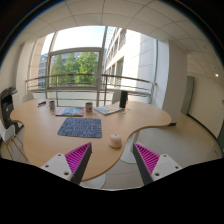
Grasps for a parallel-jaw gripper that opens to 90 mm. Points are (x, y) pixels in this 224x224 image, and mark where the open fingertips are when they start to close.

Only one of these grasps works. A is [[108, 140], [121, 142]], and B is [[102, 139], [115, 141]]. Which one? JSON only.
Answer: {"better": "A", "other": "finger_hits_object"}

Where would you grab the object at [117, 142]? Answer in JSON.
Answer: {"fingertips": [[107, 140], [122, 143]]}

